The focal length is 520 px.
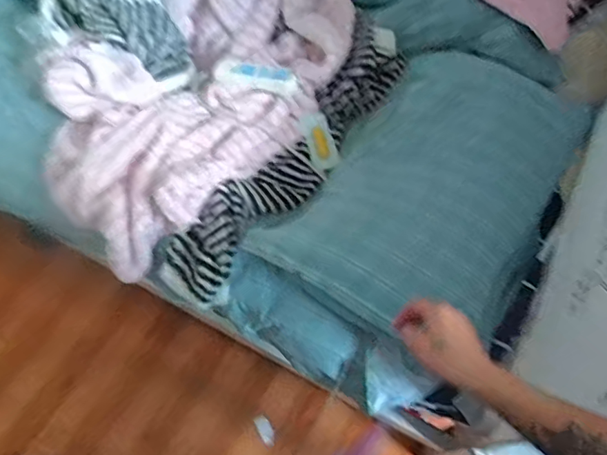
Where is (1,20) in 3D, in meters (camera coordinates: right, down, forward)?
(-0.659, -0.454, 1.164)

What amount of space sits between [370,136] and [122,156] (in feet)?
1.49

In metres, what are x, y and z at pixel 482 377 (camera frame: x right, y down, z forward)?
(0.179, 0.150, 0.516)

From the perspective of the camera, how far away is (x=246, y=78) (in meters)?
1.05

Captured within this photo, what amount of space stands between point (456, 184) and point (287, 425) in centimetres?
76.7

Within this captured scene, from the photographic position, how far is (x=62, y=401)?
1.32m

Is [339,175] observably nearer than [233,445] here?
Yes

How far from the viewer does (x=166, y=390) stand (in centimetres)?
134.7

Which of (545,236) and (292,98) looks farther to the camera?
(292,98)

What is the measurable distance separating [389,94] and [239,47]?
1.070 ft

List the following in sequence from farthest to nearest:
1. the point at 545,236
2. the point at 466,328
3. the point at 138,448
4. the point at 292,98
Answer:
the point at 138,448
the point at 292,98
the point at 545,236
the point at 466,328

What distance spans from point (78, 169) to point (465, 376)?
2.407 feet

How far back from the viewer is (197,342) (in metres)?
1.37

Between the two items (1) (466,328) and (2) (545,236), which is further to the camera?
(2) (545,236)

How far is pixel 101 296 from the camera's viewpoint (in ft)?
4.80

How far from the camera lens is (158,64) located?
1.04m

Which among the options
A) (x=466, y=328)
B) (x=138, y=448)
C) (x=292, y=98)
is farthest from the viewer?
(x=138, y=448)

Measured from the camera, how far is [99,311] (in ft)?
4.73

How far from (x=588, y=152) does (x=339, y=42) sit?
516 mm

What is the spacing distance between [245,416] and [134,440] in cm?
27.5

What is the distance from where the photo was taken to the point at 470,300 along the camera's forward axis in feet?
2.71

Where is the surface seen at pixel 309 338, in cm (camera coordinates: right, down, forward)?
(1.1, 19.5, 91.5)

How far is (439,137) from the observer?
0.95 metres
